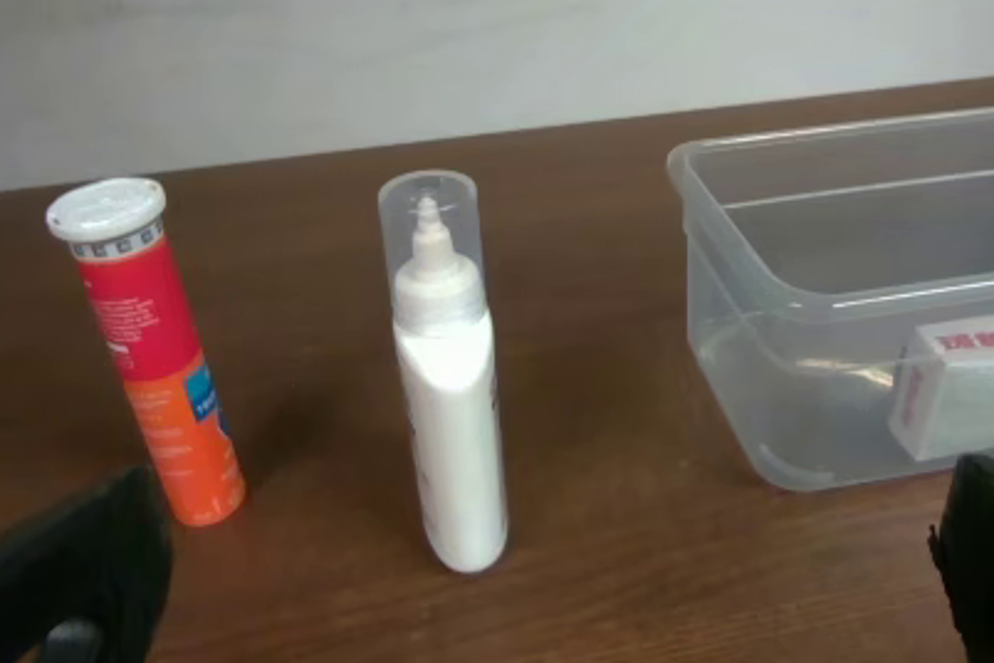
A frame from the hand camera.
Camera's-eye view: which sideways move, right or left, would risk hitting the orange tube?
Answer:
Left.
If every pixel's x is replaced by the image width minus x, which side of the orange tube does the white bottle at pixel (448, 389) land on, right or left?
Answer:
Left.
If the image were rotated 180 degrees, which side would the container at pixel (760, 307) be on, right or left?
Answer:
Left.
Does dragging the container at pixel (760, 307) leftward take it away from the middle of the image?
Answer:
No.
